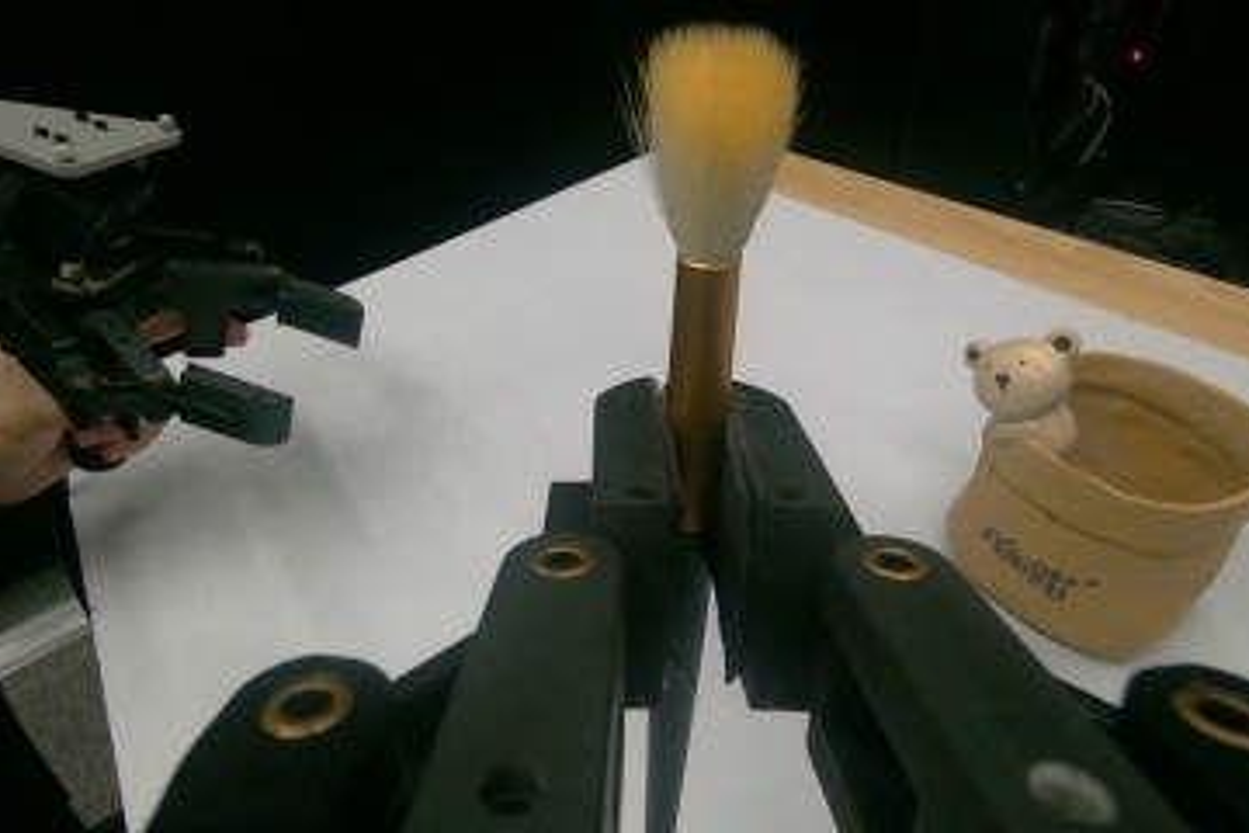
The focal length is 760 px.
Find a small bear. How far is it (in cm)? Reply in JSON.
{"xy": [1021, 366], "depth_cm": 22.8}
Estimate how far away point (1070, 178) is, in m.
1.679
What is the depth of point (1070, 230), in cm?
171.6
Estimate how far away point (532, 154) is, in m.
1.080
